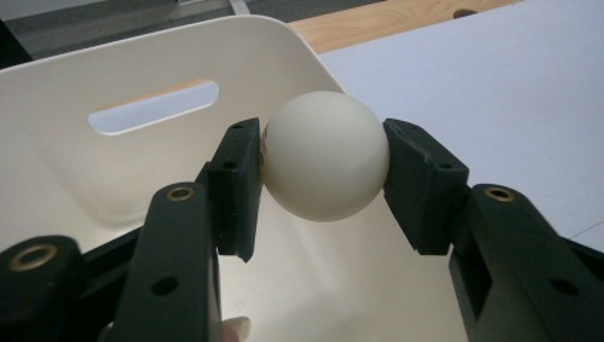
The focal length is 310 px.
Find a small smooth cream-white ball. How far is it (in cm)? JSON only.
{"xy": [325, 154], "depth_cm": 9.9}
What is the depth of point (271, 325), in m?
0.22
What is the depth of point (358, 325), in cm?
21.8
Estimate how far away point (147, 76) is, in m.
0.18
